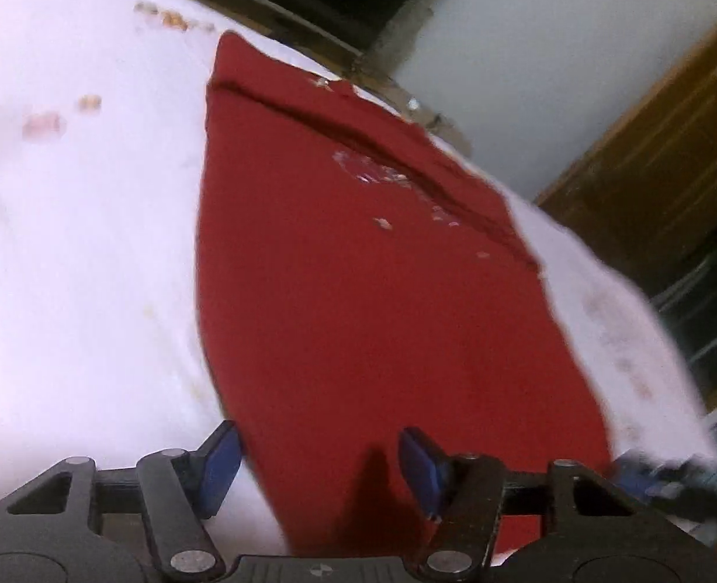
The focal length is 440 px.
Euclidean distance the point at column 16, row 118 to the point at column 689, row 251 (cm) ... 254.4
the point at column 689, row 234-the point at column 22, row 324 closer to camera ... point at column 22, row 324
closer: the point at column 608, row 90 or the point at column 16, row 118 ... point at column 16, row 118
